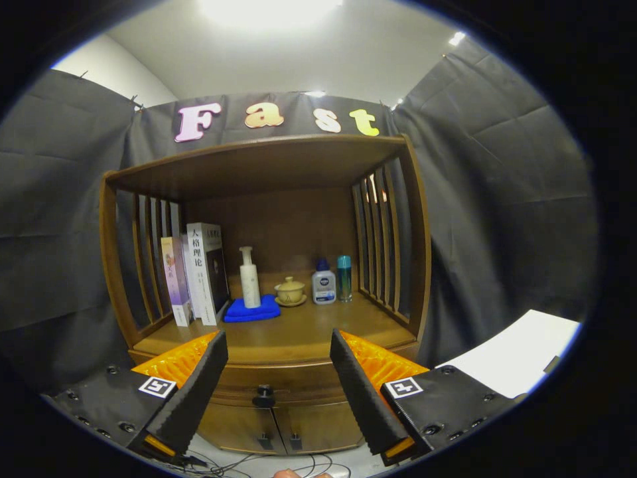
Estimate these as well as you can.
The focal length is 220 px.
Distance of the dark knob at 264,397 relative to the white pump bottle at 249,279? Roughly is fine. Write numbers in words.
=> three hundred twenty-seven millimetres
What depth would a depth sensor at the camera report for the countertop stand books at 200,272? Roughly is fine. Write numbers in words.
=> four hundred six millimetres
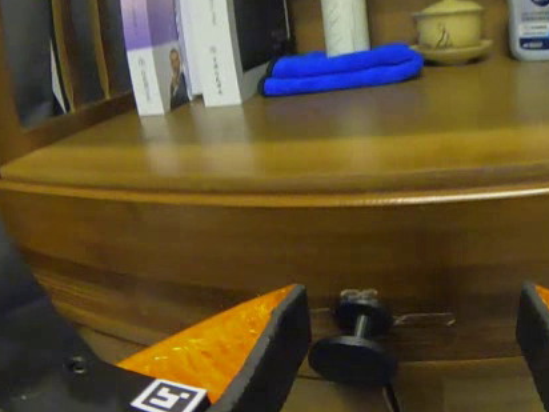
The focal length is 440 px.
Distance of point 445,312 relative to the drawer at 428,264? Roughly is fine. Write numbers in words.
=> thirty millimetres
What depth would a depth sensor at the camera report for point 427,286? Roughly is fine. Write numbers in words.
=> one hundred seventy-four millimetres
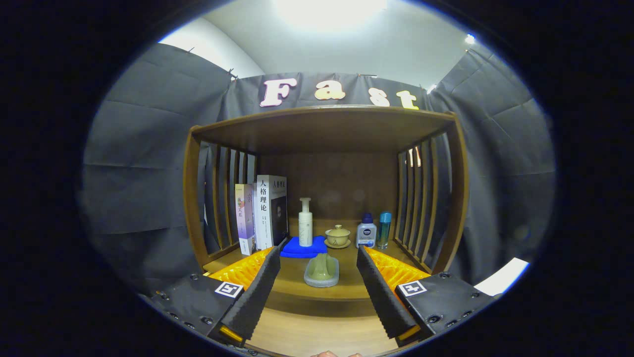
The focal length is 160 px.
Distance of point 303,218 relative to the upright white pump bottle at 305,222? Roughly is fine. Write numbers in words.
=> thirteen millimetres
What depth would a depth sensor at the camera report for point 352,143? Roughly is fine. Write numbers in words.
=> four hundred forty millimetres
